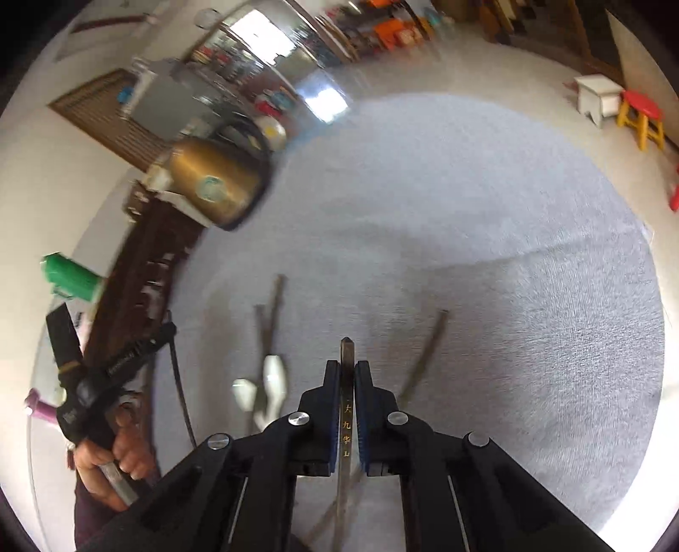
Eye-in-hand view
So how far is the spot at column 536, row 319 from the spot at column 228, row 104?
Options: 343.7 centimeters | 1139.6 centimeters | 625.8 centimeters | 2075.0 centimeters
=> 343.7 centimeters
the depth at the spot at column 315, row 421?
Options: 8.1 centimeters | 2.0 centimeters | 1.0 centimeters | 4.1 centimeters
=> 8.1 centimeters
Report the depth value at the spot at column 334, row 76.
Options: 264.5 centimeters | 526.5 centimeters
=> 264.5 centimeters
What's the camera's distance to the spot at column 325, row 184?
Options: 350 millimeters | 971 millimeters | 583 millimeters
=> 350 millimeters
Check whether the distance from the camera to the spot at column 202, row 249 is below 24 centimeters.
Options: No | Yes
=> No
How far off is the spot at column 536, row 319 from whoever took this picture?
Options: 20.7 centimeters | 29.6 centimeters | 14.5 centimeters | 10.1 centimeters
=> 14.5 centimeters
